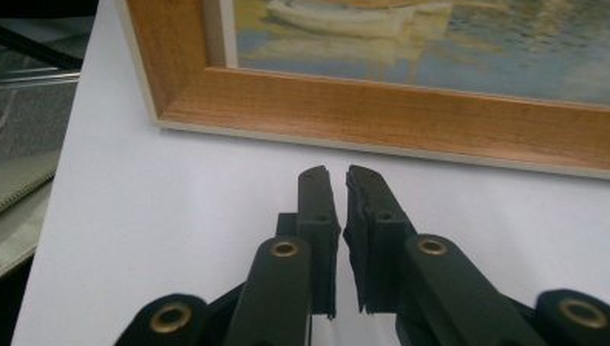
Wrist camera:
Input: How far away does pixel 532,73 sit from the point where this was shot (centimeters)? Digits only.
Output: 12.6
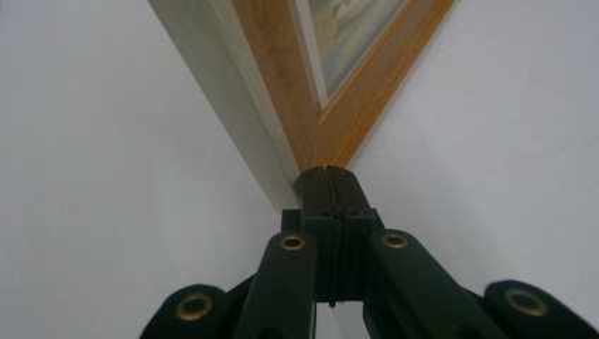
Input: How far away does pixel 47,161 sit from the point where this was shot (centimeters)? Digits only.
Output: 13.0
